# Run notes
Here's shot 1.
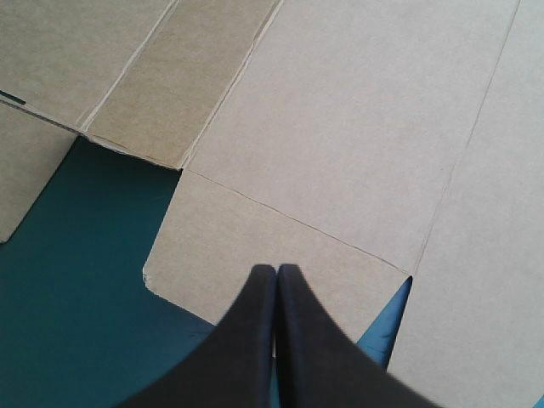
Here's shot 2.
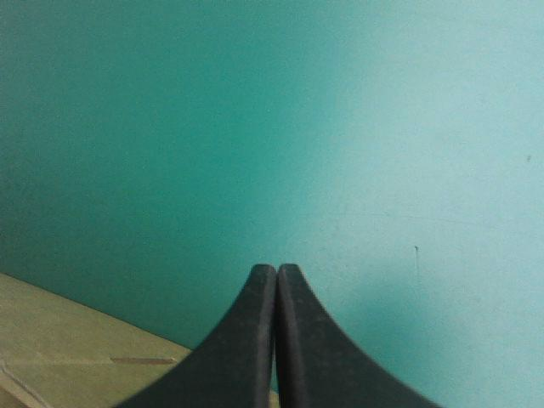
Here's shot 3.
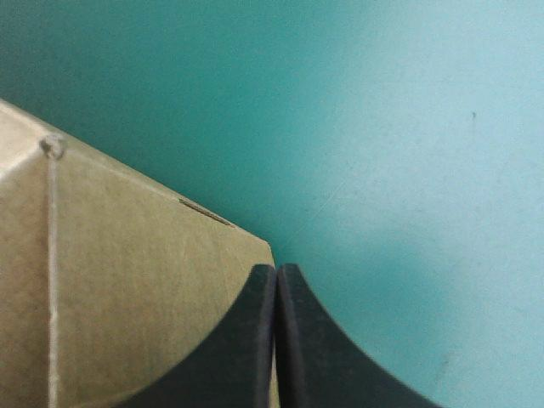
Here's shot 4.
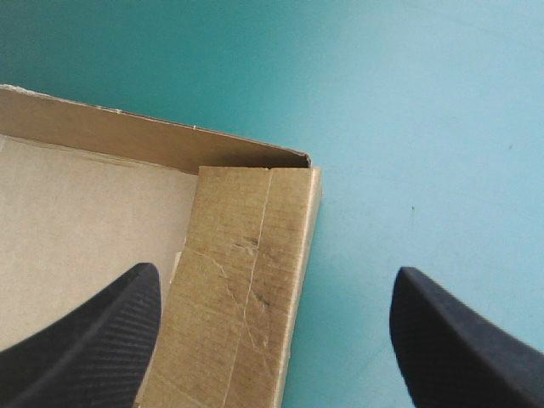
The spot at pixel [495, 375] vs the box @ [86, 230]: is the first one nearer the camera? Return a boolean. True
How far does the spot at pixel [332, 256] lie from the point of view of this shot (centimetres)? About 31.7 cm.
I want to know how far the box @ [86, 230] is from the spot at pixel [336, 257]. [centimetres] About 19.9 cm.
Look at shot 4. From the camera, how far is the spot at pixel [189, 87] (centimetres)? About 35.9 cm.
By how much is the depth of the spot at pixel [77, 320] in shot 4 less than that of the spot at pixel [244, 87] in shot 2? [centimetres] 24.4 cm.
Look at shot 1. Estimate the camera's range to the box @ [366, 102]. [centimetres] About 33.3 cm.
